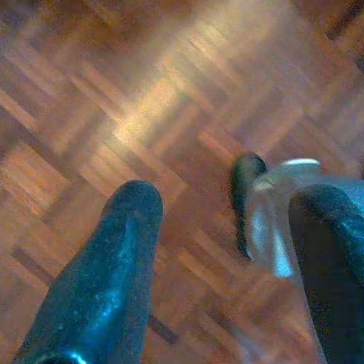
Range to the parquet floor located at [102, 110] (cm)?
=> I'd estimate 64.4 cm.
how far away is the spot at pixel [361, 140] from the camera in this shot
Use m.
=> It's about 0.599 m away.
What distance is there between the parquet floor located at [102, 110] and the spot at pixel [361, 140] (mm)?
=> That's roughly 494 mm.
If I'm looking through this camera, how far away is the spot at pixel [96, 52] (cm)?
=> Estimated at 62.9 cm.
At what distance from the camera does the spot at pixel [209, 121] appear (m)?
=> Close to 0.623 m.
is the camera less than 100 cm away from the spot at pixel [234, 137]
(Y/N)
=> Y
